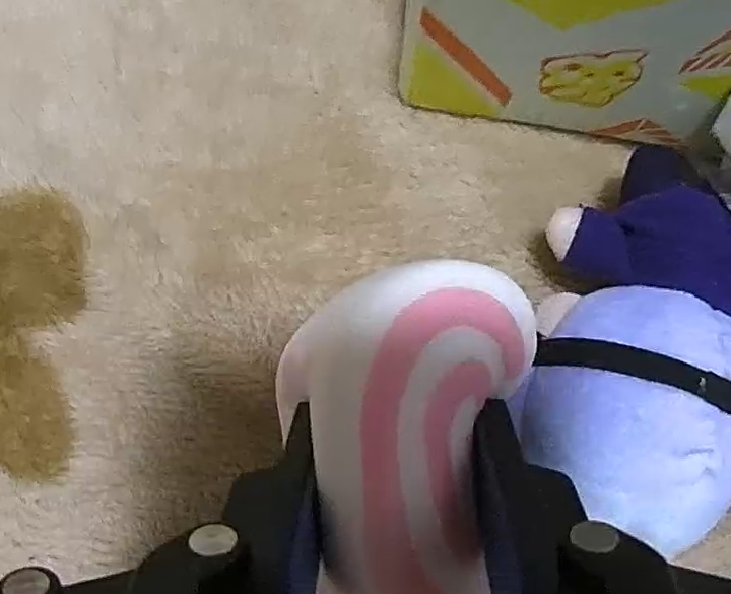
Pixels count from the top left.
* **camera-to-surface at x=639, y=185 distance:** 14.9 centimeters.
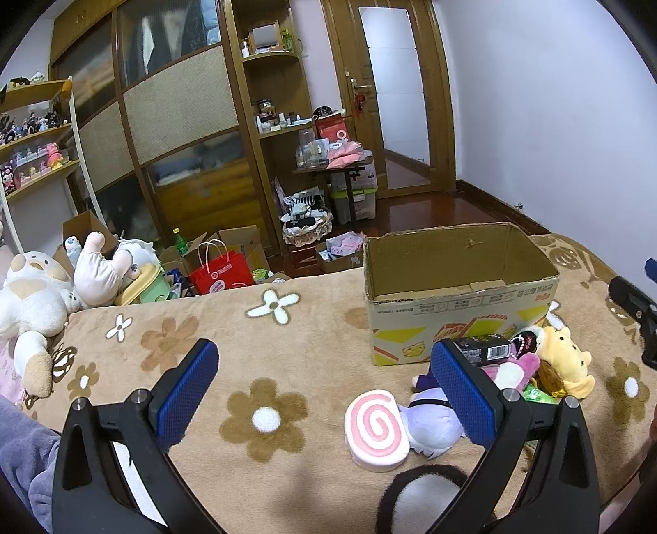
* **camera-to-surface at x=463, y=241 distance:** 33.6 centimeters.
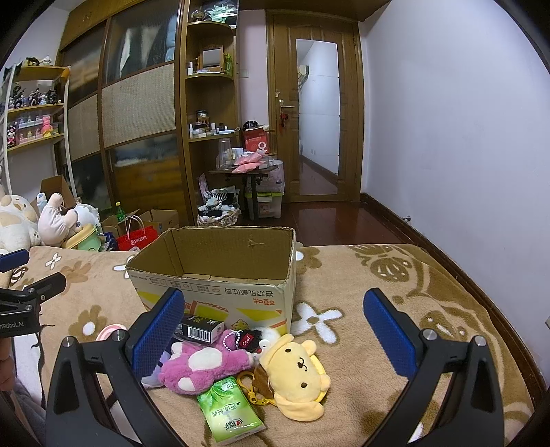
* **camera-to-surface at x=124, y=119 distance:** 104.9 centimeters.
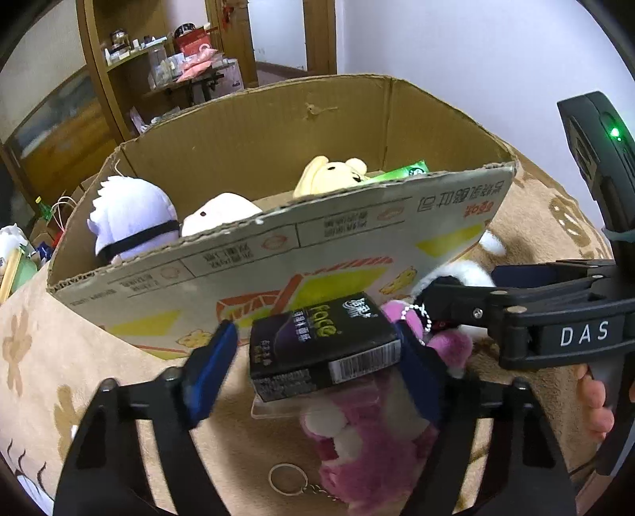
* **camera-to-surface at x=345, y=123 distance:** 19.0 centimeters.
